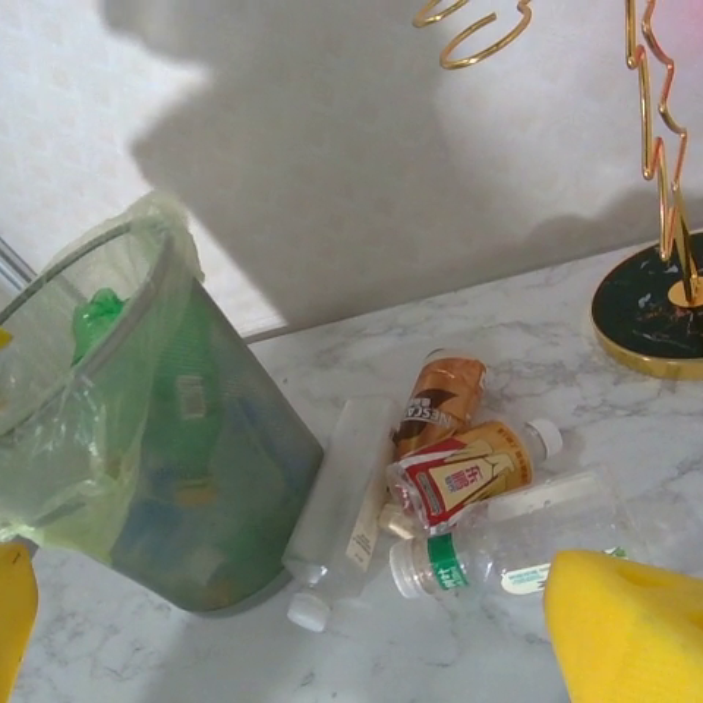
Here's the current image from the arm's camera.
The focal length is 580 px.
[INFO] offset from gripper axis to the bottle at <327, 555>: right 28 mm, then down 256 mm
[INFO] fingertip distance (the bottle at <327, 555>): 375 mm
